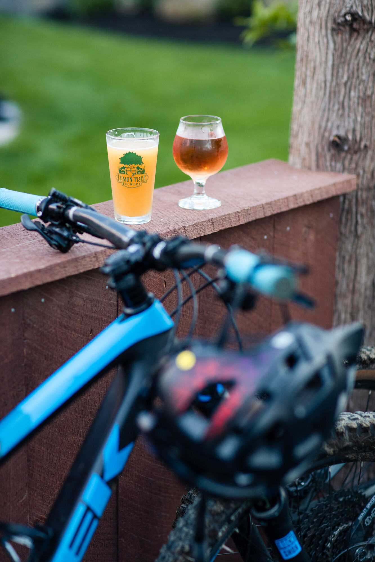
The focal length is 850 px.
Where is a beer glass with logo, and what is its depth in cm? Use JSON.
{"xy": [133, 172], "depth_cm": 131.5}
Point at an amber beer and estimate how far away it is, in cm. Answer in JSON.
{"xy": [200, 155], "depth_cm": 140.1}
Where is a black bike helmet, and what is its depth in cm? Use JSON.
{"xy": [251, 407], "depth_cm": 92.8}
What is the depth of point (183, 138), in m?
1.40
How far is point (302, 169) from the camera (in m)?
1.77
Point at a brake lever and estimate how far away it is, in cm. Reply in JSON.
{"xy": [52, 233], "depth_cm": 121.1}
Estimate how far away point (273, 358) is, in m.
0.88
